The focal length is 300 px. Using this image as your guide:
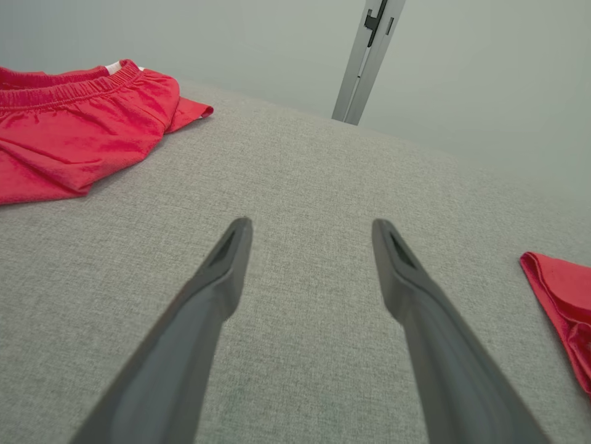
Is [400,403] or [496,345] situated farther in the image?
[496,345]

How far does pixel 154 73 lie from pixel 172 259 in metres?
0.263

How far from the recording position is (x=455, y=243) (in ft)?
0.890

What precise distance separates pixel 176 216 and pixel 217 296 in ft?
0.542

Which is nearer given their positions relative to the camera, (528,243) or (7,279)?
(7,279)

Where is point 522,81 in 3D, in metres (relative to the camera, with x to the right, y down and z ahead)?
(0.551, -0.339, 0.681)

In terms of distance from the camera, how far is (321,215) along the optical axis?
10.26 inches

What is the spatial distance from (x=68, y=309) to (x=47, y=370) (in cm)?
3.2

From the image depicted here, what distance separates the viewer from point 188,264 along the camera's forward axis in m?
0.201

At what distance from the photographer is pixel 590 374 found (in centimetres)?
19.0

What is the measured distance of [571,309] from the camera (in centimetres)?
22.3

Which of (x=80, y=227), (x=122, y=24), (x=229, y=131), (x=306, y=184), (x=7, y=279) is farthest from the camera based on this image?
(x=122, y=24)

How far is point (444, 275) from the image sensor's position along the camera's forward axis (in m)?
0.240

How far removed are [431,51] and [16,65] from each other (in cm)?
104.2

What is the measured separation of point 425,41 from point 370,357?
2.369 ft

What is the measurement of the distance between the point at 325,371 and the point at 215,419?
64 mm

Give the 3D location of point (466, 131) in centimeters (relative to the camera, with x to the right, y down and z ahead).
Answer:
(45.7, -24.2, 77.3)

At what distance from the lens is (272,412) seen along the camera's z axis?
6.21 inches

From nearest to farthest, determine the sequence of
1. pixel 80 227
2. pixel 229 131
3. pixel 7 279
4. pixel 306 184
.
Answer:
1. pixel 7 279
2. pixel 80 227
3. pixel 306 184
4. pixel 229 131

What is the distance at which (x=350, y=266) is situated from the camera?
0.747ft

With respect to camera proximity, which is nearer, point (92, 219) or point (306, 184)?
point (92, 219)

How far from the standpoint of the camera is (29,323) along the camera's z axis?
160mm

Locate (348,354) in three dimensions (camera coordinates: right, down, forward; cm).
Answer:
(3.3, 8.1, 18.3)
